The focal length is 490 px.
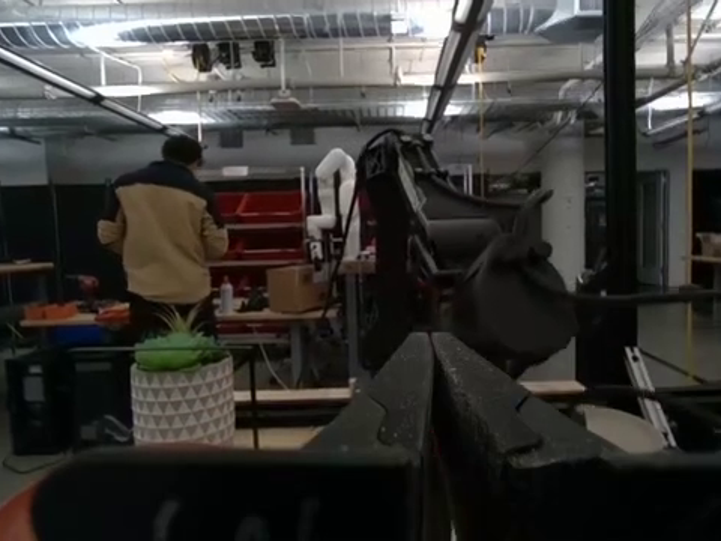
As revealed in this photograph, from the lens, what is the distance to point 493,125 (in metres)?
4.771

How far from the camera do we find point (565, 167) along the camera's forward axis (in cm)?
471.0

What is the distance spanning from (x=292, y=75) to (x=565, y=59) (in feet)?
7.534

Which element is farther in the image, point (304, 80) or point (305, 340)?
point (304, 80)

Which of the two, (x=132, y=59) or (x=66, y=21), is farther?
(x=132, y=59)

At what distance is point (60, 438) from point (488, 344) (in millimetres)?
2879

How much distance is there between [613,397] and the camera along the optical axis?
2.493 feet

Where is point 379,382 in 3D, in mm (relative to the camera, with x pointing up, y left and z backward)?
(-18, -3, -79)

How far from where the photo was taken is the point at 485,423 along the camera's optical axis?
0.067 meters

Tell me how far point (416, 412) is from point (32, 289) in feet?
12.707

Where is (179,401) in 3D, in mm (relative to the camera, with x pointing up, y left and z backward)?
(-172, 236, -650)

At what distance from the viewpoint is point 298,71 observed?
422.3 cm

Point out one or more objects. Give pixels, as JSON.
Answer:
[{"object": "person", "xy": [161, 233]}]

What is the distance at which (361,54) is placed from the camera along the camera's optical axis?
420.1 cm

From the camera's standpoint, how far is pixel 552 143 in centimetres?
473.6

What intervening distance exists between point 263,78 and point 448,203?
13.727 feet

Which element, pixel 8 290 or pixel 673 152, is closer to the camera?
pixel 8 290

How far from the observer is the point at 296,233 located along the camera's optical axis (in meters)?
3.488
